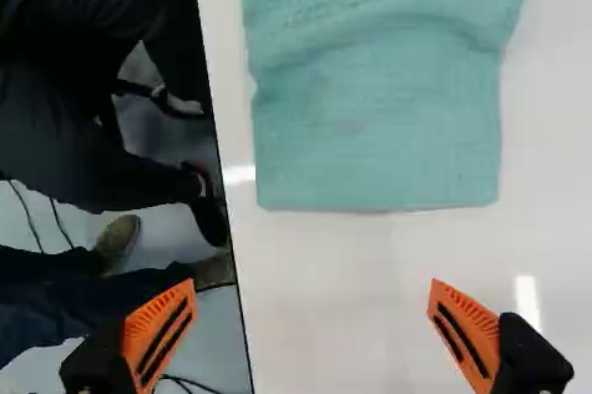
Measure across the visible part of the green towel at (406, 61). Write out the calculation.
Physical size ≈ 16.6 cm
Edge pixels: (248, 61), (500, 61)
Apparent size = 500 - 248 = 252 px
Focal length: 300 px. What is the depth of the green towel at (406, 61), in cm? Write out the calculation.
Distance = focal length × physical size / apparent size = 300 × 16.6 / 252 = 19.8 cm
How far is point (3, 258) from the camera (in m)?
0.721
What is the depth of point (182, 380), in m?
1.076
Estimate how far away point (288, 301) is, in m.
0.223
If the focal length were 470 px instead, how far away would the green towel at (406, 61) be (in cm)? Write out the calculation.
Distance = focal length × physical size / apparent size = 470 × 16.6 / 252 = 31.0 cm
